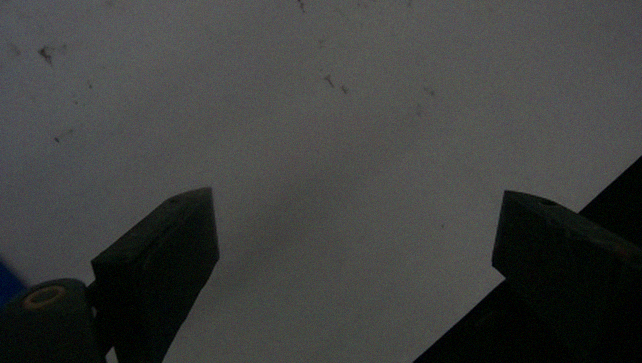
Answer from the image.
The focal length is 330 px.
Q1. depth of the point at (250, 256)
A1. Looks like 18.1 cm.

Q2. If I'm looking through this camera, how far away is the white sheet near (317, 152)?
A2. Approximately 18.5 cm.

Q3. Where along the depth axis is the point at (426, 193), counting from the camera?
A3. About 19.5 cm.

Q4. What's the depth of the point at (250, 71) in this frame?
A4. It's about 17.8 cm away.

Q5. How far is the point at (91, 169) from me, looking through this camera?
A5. About 16.8 cm.

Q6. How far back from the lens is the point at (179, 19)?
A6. Looks like 17.2 cm.

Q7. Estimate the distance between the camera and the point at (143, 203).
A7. Roughly 17.2 cm from the viewpoint.

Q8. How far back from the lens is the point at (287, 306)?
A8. Maybe 18.5 cm.

